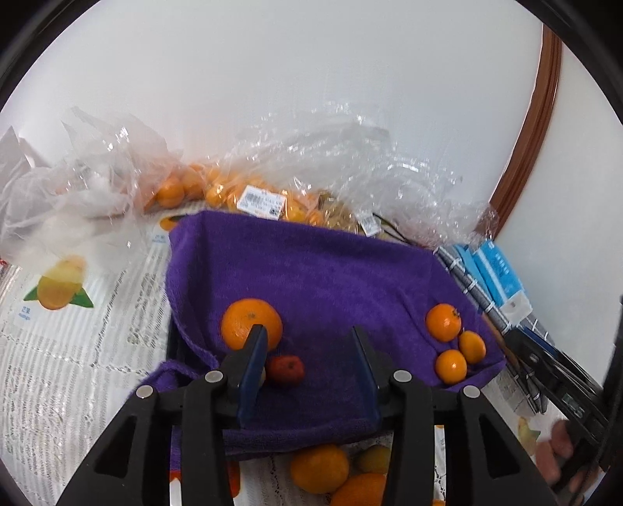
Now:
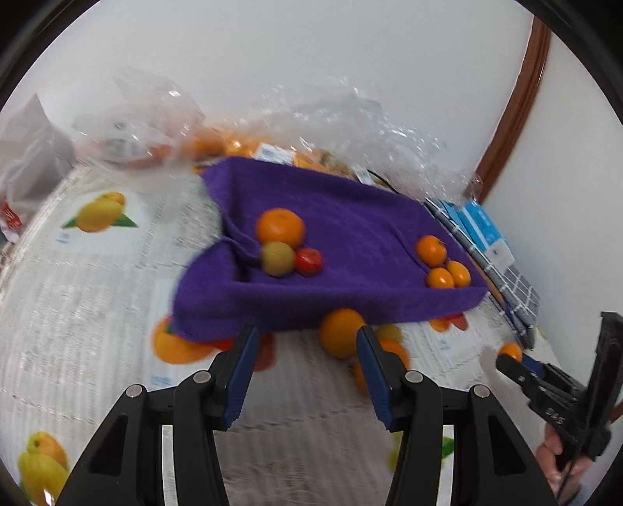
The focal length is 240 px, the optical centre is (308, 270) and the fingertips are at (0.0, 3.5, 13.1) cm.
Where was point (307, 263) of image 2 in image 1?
[282, 376]
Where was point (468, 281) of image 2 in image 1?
[482, 356]
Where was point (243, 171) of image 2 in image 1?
[216, 231]
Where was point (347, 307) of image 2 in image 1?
[327, 443]
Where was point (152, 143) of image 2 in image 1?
[111, 197]
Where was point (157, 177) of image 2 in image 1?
[120, 236]
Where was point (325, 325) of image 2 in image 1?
[300, 464]
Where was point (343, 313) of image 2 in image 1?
[322, 453]
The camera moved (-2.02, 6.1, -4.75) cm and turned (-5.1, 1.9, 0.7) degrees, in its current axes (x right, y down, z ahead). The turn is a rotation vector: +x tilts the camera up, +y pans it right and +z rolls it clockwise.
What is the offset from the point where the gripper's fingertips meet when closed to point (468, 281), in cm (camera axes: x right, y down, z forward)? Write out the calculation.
Match in image 1: (482, 356)
Lens distortion: too large to triangulate
Depth ~ 26.8 cm
Right of the camera ~ 21.3 cm
Down from the camera ~ 1.6 cm
From the fingertips = (right, down, depth) - fingertips = (21.3, 1.6, 26.8) - (0.0, 3.5, 13.1) = (21.3, -1.9, 13.7) cm
Would closing now pinch that exact spot? no
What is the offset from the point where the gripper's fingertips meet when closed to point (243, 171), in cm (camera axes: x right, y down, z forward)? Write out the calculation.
Match in image 1: (216, 231)
Lens distortion: small
Corrected for the turn = (216, 231) rotated by (5.1, -1.9, -0.7) degrees = (204, 209)
Shift in x = 204 - 243 = -39 px
Pixels from centre = 204 - 308 = -104 px
Depth = (focal length * move right - pixels from centre * move ahead) / shift = (240 * (-2.02) - (-104) * (-4.75)) / (-39) = (-484.8 - 494) / (-39) = -978.8 / (-39) = 25.1 cm
Right of the camera ~ -7.4 cm
Down from the camera ~ -11.2 cm
From the fingertips = (right, down, depth) - fingertips = (-7.4, -11.2, 25.1) - (0.0, 3.5, 13.1) = (-7.4, -14.7, 12.0) cm
Would closing now pinch that exact spot? no
